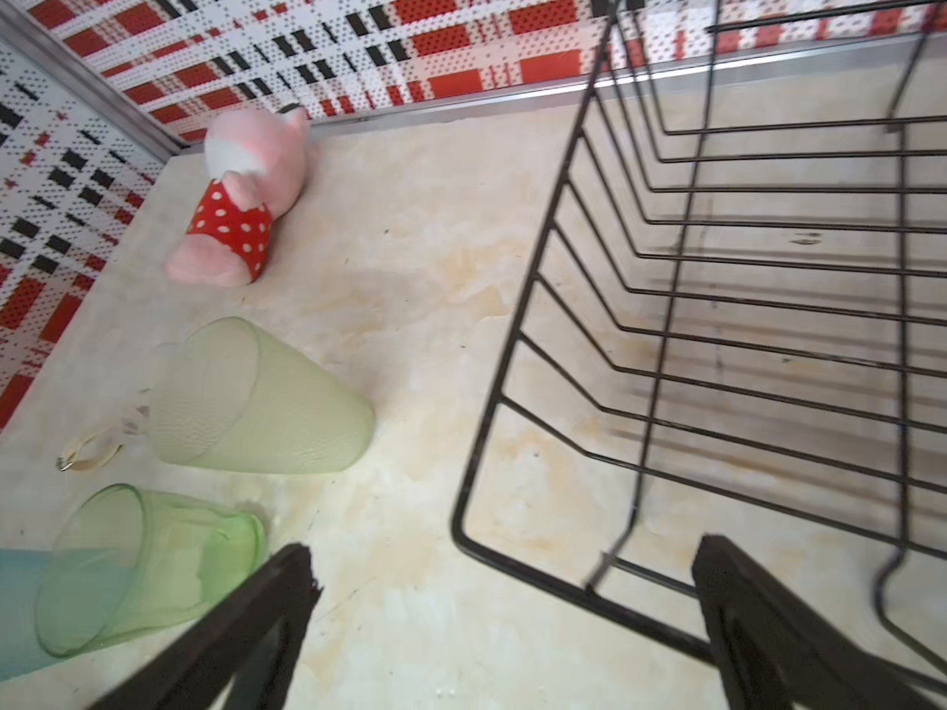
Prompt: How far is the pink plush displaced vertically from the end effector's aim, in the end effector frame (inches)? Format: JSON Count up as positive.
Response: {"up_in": 3.2}

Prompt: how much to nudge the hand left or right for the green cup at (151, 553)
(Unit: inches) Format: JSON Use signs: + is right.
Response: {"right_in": -7.7}

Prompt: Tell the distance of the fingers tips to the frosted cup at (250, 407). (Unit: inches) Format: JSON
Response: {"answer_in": 6.7}

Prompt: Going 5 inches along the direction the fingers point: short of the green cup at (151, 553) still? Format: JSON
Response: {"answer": false}

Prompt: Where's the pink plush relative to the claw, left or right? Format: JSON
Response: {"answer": "left"}

